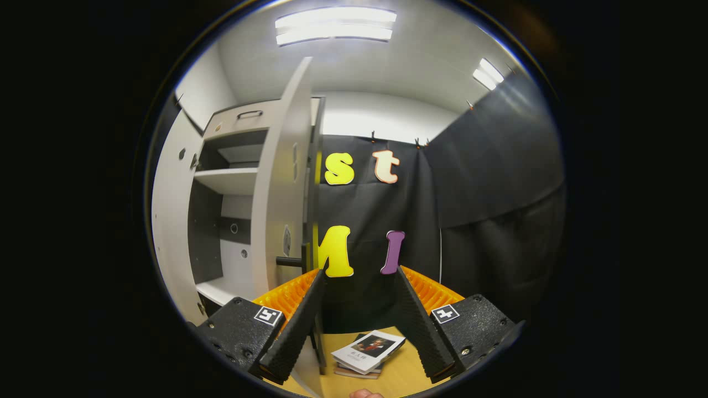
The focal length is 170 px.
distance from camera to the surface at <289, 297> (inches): 3.8
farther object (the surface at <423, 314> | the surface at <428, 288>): surface at <428, 288>
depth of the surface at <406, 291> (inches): 4.3
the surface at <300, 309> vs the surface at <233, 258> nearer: surface at <300, 309>
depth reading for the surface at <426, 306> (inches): 3.2
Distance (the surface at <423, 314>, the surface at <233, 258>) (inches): 33.7
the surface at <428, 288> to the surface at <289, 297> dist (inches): 4.0
